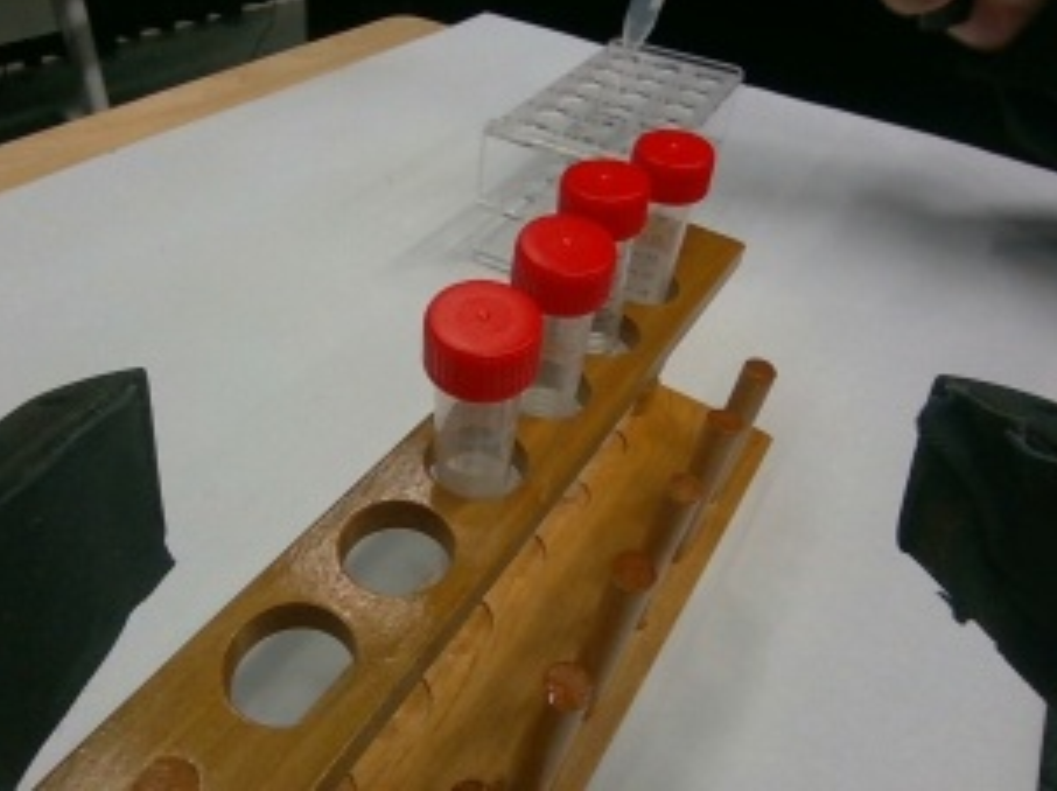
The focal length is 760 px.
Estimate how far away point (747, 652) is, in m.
0.231
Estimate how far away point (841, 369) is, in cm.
34.1
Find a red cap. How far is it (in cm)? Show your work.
Position in the image: (481, 323)
Edge pixels: (483, 281), (483, 400)
Apparent size = 400 − 281 = 119 px
Physical size ≈ 2.2 cm
Depth = focal length × physical size / apparent size = 760 × 2.2 / 119 = 14.1 cm
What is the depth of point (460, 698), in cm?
19.9
